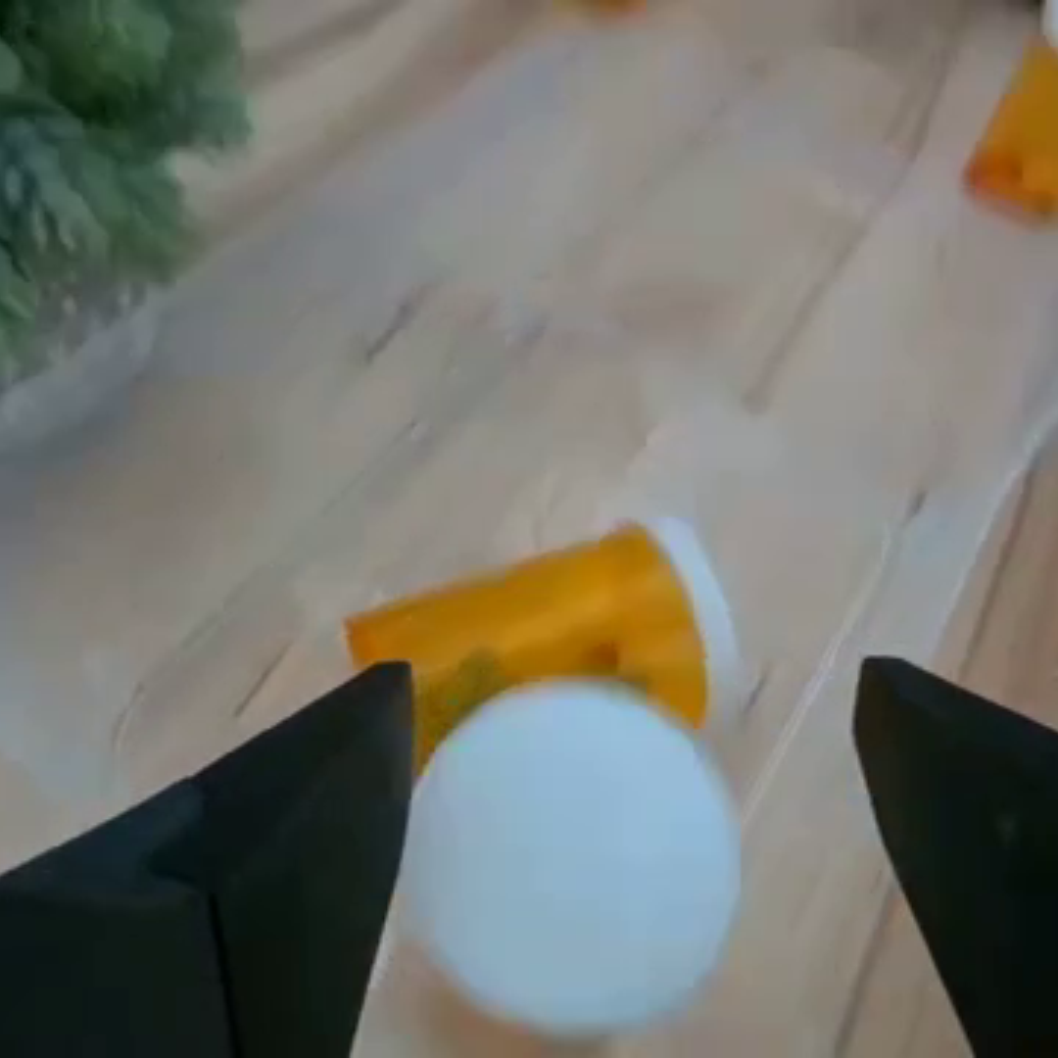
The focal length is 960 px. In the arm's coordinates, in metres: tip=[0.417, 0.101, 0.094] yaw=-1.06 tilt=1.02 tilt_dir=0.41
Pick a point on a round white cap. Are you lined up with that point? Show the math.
Round white cap: at (574, 833)
Going straight down, the gripper lands at: (605, 791)
Gap right in the picture ~ -0.004 m
Gap up in the picture ~ -0.006 m
Picture right, in the arm's axes = (cos(yaw), sin(yaw)) = (cos(-1.06), sin(-1.06)) = (0.489, -0.872)
Picture up, in the arm's axes = (-sin(yaw), cos(yaw)) = (0.872, 0.489)
Move = gap right * picture right + gap up * picture up = -0.004 * (0.489, -0.872) + (-0.006) * (0.872, 0.489) = (-0.007, 0.001) m
New position = tip + move = (0.417, 0.101) + (-0.007, 0.001) = (0.410, 0.102) m
Length of the move = sqrt((-0.007)**2 + 0.001**2) = 0.007 m
Lined up (within 0.02 m)? 0.007 < 0.02, so yes
